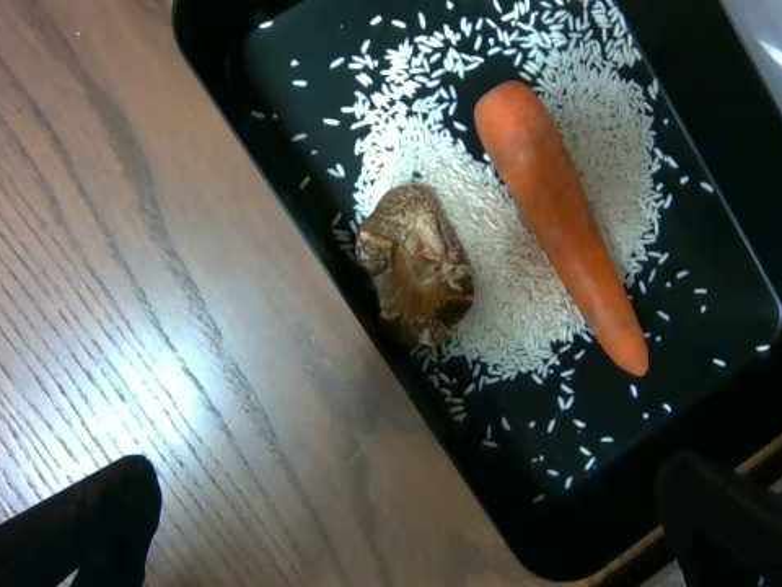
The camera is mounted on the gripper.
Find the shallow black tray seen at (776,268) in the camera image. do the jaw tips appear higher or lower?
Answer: Lower
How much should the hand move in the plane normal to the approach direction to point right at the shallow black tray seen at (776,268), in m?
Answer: Right 0.175 m, down 0.027 m
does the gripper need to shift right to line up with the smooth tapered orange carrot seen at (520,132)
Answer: Yes
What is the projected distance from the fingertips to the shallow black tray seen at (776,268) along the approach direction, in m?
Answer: ~0.160 m
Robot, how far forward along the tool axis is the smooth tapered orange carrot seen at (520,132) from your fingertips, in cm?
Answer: ~14.5 cm
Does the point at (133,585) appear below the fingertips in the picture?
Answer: Yes
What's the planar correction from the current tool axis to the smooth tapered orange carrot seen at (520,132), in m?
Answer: Right 0.044 m, up 0.037 m
